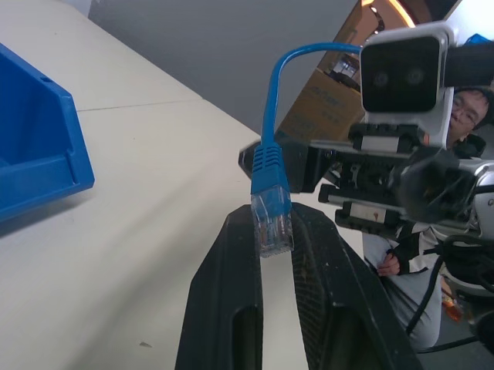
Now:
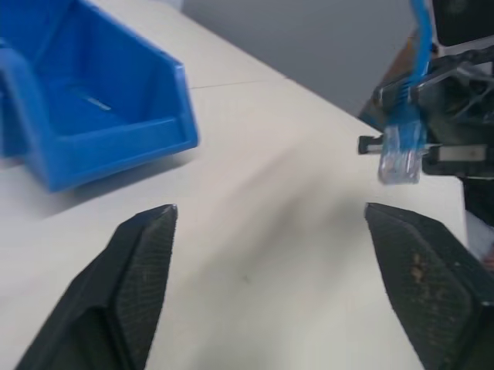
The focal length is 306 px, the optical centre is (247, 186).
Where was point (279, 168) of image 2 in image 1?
[188, 201]
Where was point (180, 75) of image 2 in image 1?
[68, 106]
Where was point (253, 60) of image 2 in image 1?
[167, 78]
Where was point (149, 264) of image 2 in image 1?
on the gripper
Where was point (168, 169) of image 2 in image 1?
[56, 212]
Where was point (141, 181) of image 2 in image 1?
[18, 232]
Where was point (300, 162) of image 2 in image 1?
[211, 192]
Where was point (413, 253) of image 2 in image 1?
on the gripper
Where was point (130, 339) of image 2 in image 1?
on the gripper
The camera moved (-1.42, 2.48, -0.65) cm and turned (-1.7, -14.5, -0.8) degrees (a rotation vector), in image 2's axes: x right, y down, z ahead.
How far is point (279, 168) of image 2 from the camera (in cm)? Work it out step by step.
In image 1: (188, 201)
Lens distortion: small
Without the rotation = (188, 201) rotated by (1.7, 14.5, 0.8) degrees = (266, 191)
Shift in y = 191 − 168 = 23 px
Pixels from centre = 191 − 186 = 5 px
Depth = (focal length × move down − pixels from centre × move ahead) / shift = (306 × 2.48 − 5 × (-0.65)) / 23 = (758.88 − (-3.25)) / 23 = 762.13 / 23 = 33.1 cm
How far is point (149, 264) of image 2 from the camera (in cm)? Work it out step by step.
In image 1: it moves with the camera, so can't triangulate
Depth ≈ 7.4 cm
